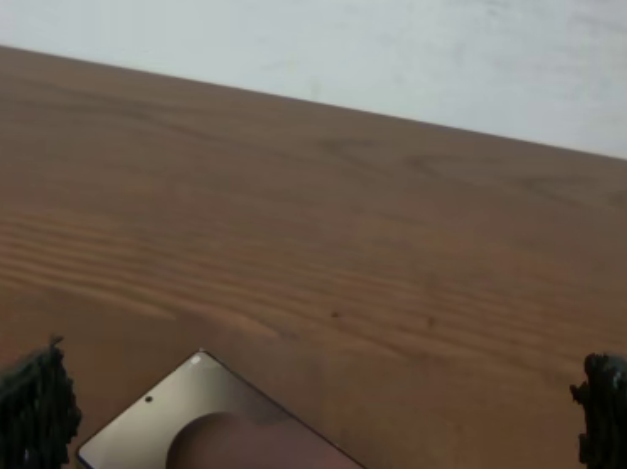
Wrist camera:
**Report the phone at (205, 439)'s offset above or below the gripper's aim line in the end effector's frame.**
The phone at (205, 439) is 140mm down.

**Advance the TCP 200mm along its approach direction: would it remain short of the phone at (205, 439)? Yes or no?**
No.

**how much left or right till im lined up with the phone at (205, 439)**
Maybe 62mm to the left.

